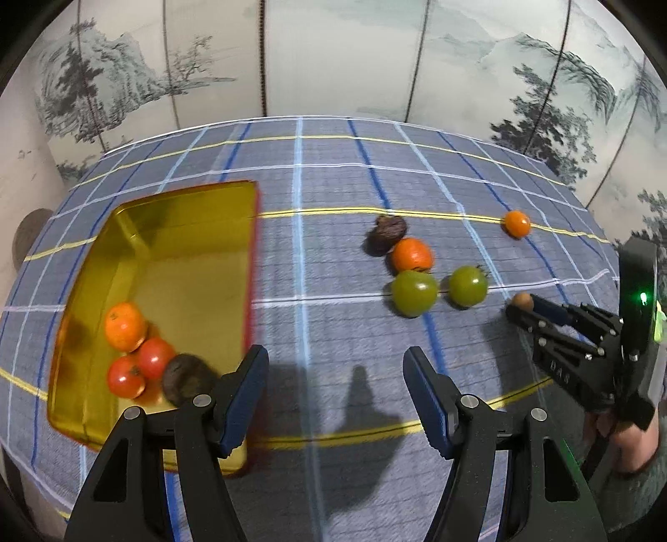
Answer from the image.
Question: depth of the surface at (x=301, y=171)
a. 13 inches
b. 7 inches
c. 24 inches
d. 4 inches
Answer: a

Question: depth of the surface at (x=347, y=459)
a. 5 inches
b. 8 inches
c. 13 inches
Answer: a

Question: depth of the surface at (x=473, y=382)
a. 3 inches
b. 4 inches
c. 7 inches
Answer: c

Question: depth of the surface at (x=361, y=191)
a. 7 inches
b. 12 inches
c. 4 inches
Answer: b

